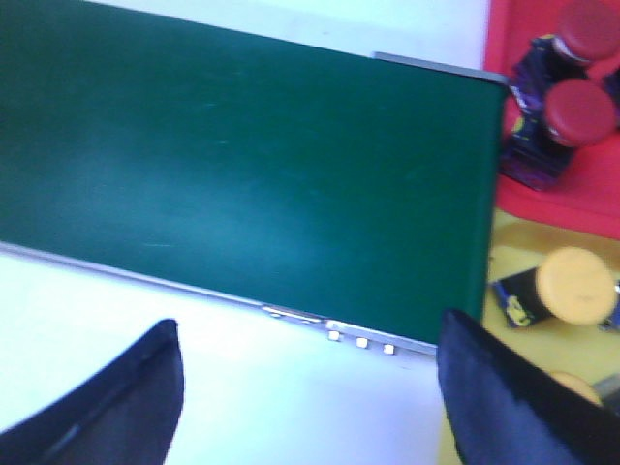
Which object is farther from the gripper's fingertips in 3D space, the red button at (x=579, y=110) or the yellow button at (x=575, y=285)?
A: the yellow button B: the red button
B
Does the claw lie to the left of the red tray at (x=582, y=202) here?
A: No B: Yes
B
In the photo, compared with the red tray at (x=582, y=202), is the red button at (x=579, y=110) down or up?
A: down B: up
B
